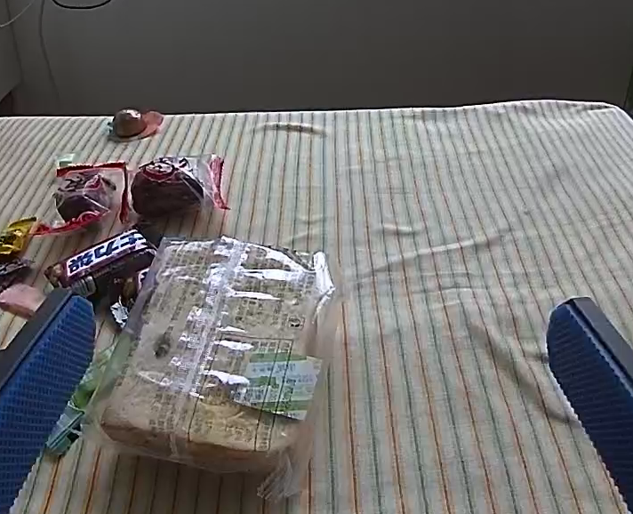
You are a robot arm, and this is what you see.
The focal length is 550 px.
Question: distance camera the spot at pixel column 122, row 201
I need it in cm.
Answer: I'd say 34.9 cm.

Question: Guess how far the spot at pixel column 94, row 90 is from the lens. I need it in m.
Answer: Maybe 0.842 m.

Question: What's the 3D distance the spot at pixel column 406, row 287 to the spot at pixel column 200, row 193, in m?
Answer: Approximately 0.146 m.

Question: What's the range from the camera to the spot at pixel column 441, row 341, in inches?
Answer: Depth: 10.9 in.

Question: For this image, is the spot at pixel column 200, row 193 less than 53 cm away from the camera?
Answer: yep

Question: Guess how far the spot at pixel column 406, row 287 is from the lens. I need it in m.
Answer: Its depth is about 0.310 m.

